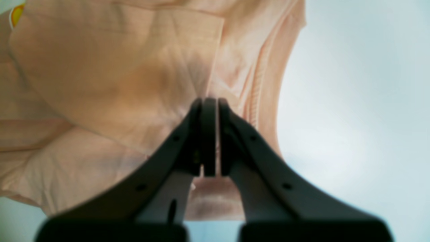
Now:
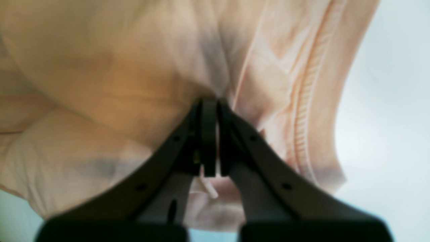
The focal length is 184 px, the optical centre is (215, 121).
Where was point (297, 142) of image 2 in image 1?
hidden
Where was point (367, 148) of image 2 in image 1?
[303, 147]
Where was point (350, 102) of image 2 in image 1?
[284, 114]
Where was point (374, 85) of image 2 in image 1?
[298, 102]
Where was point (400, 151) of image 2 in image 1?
[327, 148]
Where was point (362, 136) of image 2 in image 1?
[297, 138]
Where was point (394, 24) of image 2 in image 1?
[303, 64]
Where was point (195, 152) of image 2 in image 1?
on the gripper
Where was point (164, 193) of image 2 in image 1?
on the gripper
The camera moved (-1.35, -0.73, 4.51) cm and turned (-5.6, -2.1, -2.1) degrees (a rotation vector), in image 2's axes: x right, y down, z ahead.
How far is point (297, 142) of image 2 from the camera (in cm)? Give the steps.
Same point in image 1: hidden, so can't triangulate
Estimated depth ≈ 11.8 cm
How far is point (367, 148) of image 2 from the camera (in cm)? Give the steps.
Same point in image 1: (303, 147)
Lens distortion: small
Without the rotation = (303, 147) rotated by (5.6, 2.1, 2.1) degrees = (310, 133)
Parallax in x = 310 − 367 = -57 px
Pixels from centre = 310 − 215 = 95 px
Depth = (focal length × move right − pixels from centre × move ahead) / parallax = (184 × (-1.35) − 95 × 4.51) / (-57) = (-248.4 − 428.45) / (-57) = -676.85 / (-57) = 11.9 cm
